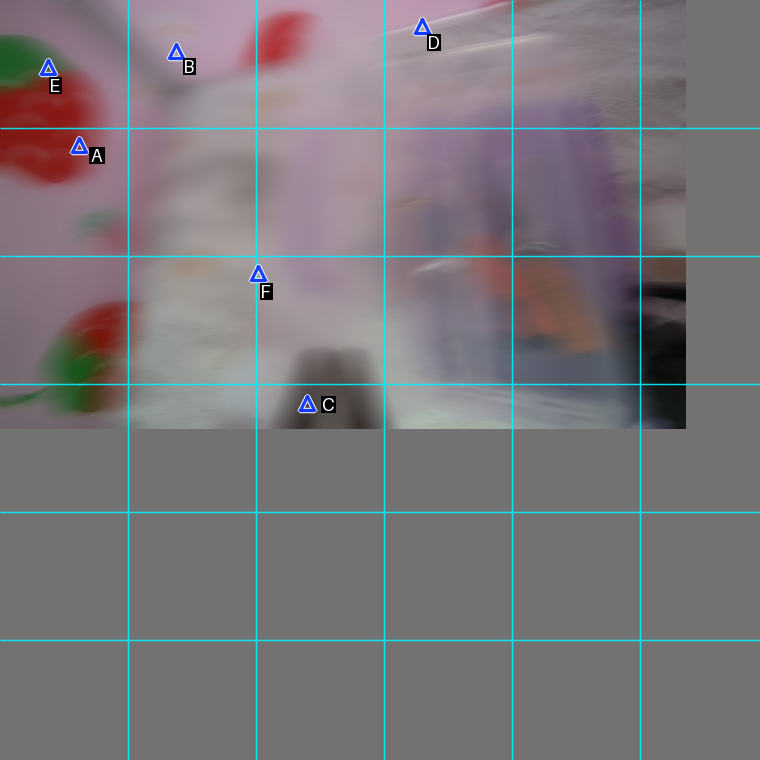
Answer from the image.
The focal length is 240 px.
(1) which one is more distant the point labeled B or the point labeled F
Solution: point labeled B
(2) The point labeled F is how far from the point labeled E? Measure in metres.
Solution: 0.437
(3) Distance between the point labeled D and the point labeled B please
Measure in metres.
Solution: 0.469
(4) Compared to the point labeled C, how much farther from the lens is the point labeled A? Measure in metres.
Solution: 0.332
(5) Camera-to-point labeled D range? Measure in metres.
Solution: 0.395
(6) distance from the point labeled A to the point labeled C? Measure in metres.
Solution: 0.557
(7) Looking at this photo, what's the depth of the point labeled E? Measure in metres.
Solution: 0.366
